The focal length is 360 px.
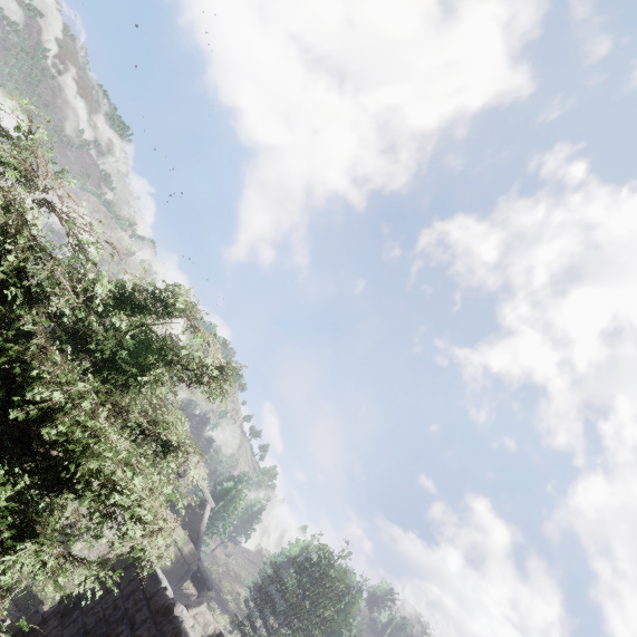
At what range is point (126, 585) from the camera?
8.07m

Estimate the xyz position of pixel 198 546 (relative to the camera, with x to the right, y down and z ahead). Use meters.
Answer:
(-8.08, 15.31, 23.21)

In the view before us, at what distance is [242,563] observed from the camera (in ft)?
254

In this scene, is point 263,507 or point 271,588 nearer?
point 271,588

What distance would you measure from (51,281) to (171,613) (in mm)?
6760

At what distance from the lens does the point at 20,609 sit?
39.1 feet

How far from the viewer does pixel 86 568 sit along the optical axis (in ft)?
14.0

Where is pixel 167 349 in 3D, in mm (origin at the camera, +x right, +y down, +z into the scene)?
(-2418, 522, 5692)

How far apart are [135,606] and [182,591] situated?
30.3 metres

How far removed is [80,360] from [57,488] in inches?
90.1

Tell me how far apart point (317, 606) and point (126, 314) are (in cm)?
2523

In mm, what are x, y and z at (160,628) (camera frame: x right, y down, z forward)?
(-3086, 6054, 6676)

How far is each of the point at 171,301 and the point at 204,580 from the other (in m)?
25.0

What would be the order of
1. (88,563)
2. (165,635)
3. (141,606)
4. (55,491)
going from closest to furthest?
1. (88,563)
2. (55,491)
3. (165,635)
4. (141,606)

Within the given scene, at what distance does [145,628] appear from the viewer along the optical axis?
6.81m

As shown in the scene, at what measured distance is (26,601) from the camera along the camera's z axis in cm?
1242

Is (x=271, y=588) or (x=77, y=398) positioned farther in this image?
(x=271, y=588)

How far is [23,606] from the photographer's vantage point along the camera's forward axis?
11.9 metres

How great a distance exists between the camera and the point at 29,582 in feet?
44.1

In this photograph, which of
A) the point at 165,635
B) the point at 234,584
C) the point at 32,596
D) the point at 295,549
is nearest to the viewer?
the point at 165,635

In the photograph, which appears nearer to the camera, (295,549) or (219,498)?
(219,498)

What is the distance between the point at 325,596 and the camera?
20.7 meters

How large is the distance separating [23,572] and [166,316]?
15.6 meters
